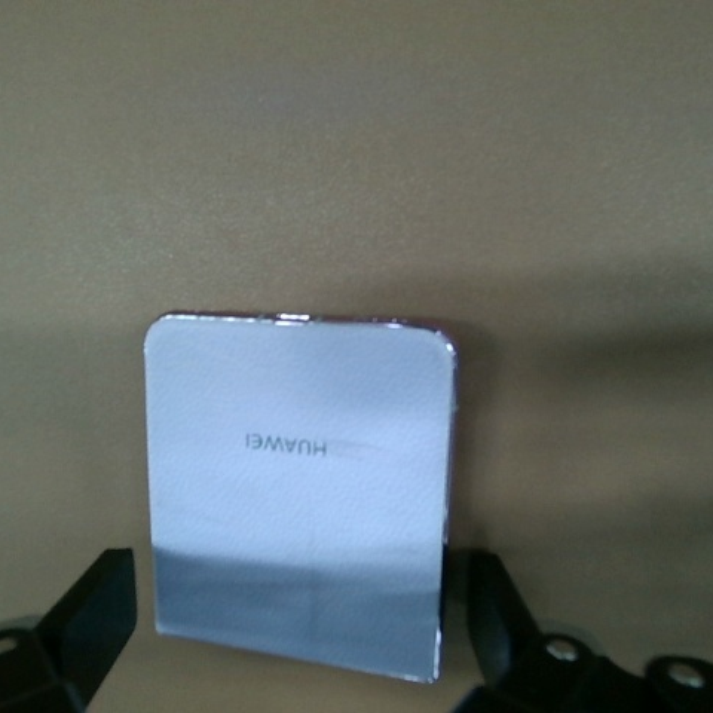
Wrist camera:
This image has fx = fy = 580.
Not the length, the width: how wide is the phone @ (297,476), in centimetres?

around 7.3 cm

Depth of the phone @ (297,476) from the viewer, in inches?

around 5.3 in

